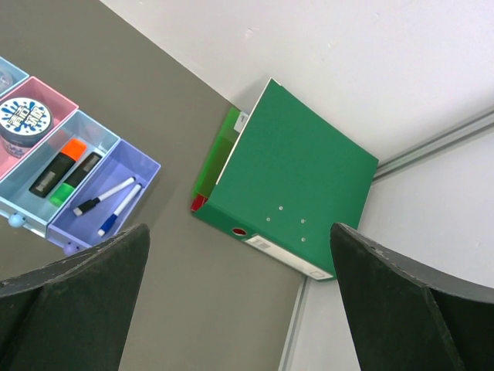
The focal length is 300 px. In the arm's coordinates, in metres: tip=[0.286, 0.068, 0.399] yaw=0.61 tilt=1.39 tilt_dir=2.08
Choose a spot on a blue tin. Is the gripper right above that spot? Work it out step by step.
Blue tin: at (26, 120)
Spot straight below the gripper: (105, 308)
Offset right in the picture ≈ -0.161 m
Offset up in the picture ≈ 0.220 m
Picture right, in the arm's axes = (cos(yaw), sin(yaw)) = (cos(0.61), sin(0.61)) = (0.820, 0.573)
Picture up, in the arm's axes = (-sin(yaw), cos(yaw)) = (-0.573, 0.820)
Move = offset right × picture right + offset up × picture up = -0.161 × (0.820, 0.573) + 0.220 × (-0.573, 0.820) = (-0.258, 0.088) m
New position = tip + move = (0.286, 0.068) + (-0.258, 0.088) = (0.028, 0.156) m
Length of the move = √((-0.258)² + 0.088²) = 0.273 m
Lined up (within 0.02 m)? 0.273 ≥ 0.02, so no
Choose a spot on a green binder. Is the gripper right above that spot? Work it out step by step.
Green binder: at (280, 179)
Spot straight below the gripper: (105, 308)
Offset right in the picture ≈ 0.243 m
Offset up in the picture ≈ 0.233 m
Picture right, in the arm's axes = (cos(yaw), sin(yaw)) = (cos(0.61), sin(0.61)) = (0.820, 0.573)
Picture up, in the arm's axes = (-sin(yaw), cos(yaw)) = (-0.573, 0.820)
Move = offset right × picture right + offset up × picture up = 0.243 × (0.820, 0.573) + 0.233 × (-0.573, 0.820) = (0.066, 0.330) m
New position = tip + move = (0.286, 0.068) + (0.066, 0.330) = (0.352, 0.398) m
Length of the move = √(0.066² + 0.330²) = 0.337 m
Lined up (within 0.02 m)? 0.337 ≥ 0.02, so no
